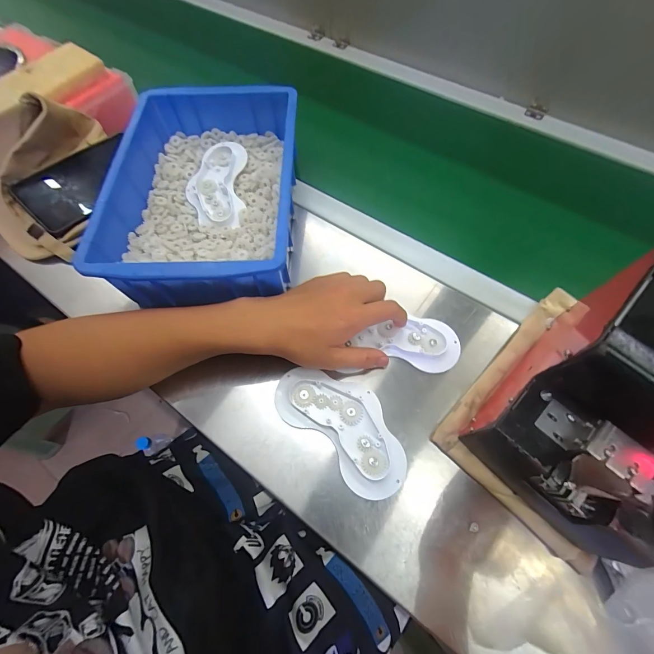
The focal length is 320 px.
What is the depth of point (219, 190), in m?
0.405
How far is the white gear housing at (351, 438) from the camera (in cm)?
31.5
